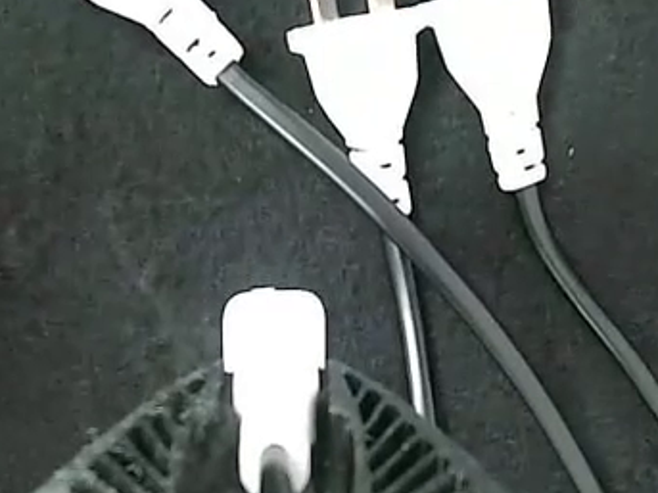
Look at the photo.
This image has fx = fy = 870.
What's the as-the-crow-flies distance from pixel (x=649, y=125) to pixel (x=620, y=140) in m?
roughly 0.006 meters

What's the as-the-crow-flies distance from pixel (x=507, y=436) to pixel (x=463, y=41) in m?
roughly 0.080 meters

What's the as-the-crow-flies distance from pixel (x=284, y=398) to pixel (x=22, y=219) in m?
roughly 0.083 meters

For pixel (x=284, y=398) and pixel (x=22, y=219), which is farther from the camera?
Pixel (x=22, y=219) is further.

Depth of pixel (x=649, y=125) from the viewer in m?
About 0.169 meters.

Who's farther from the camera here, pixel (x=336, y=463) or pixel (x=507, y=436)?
pixel (x=507, y=436)

